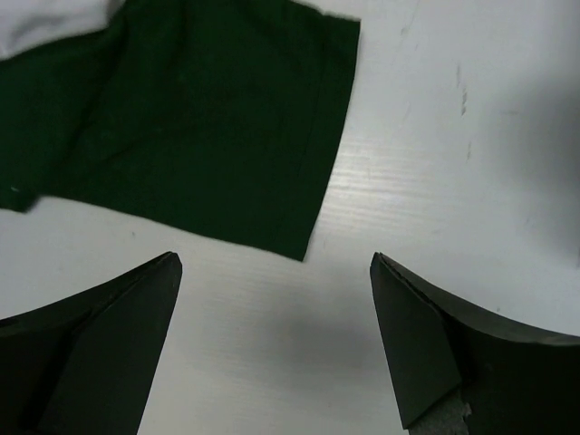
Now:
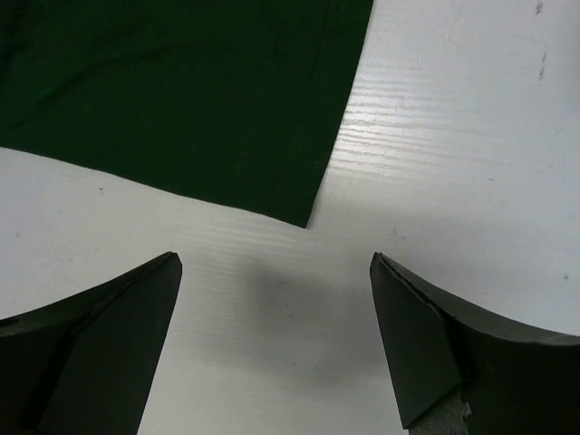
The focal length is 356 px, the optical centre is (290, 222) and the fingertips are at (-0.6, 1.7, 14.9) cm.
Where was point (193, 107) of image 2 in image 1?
[215, 169]
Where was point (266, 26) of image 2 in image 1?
[271, 112]
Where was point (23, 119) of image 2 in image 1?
[83, 177]
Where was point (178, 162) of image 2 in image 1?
[202, 210]
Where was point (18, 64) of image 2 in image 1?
[86, 137]
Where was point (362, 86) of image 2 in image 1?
[339, 161]
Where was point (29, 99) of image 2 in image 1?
[90, 162]
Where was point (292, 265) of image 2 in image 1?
[289, 295]
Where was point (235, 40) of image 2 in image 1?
[248, 121]
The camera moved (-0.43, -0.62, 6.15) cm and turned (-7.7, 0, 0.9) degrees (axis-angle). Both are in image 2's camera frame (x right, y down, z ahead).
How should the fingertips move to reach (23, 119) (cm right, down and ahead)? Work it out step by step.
Match in image 1: (83, 177)
Lens distortion: small
With the camera's turn undone = (83, 177) rotated by (7.7, 0, -0.9) degrees = (77, 131)
Parallax in x = 77 - 23 = 54 px
Pixels from centre = 77 - 290 = -213 px
Depth = (focal length * move right - pixels from centre * move ahead) / parallax = (356 * (-0.43) - (-213) * 6.15) / 54 = (-153.08 - (-1309.95)) / 54 = 1156.87 / 54 = 21.4 cm
Right of the camera ~ -16.3 cm
Down from the camera ~ -6.4 cm
From the fingertips = (right, down, depth) - fingertips = (-16.3, -6.4, 21.4) - (-0.6, 1.7, 14.9) = (-15.7, -8.1, 6.5) cm
Between the fingers? no
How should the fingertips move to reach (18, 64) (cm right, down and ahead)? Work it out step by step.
Match in image 1: (86, 137)
Lens distortion: small
With the camera's turn undone = (86, 137) rotated by (7.7, 0, -0.9) degrees = (76, 88)
Parallax in x = 76 - 18 = 58 px
Pixels from centre = 76 - 290 = -214 px
Depth = (focal length * move right - pixels from centre * move ahead) / parallax = (356 * (-0.43) - (-214) * 6.15) / 58 = (-153.08 - (-1316.1)) / 58 = 1163.02 / 58 = 20.1 cm
Right of the camera ~ -15.5 cm
Down from the camera ~ -9.1 cm
From the fingertips = (right, down, depth) - fingertips = (-15.5, -9.1, 20.1) - (-0.6, 1.7, 14.9) = (-14.9, -10.8, 5.2) cm
Between the fingers? no
